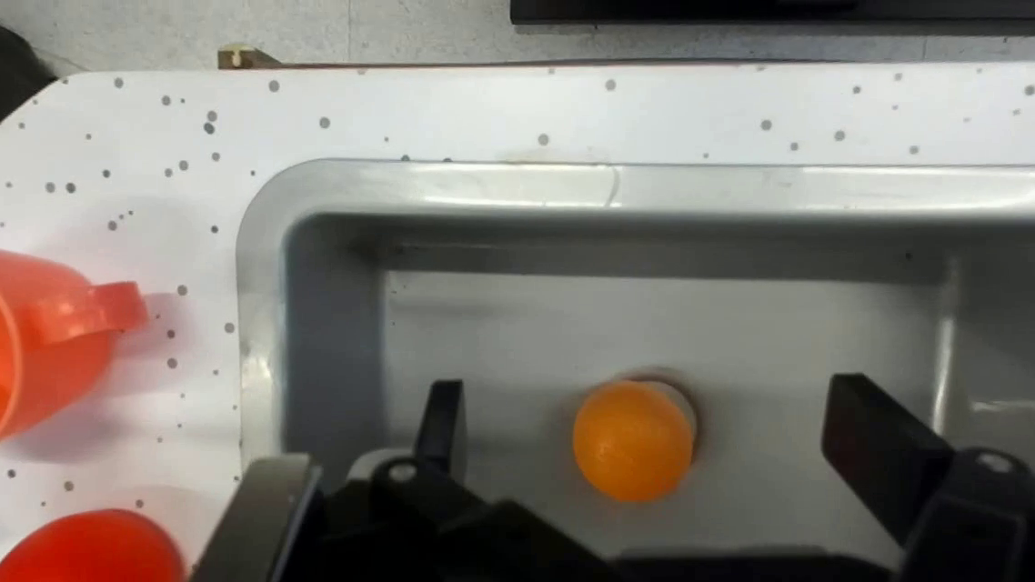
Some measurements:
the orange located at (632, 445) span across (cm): 4
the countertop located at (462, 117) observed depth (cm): 19
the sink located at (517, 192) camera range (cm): 19
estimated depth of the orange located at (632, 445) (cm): 20
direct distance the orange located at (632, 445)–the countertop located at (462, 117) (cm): 11
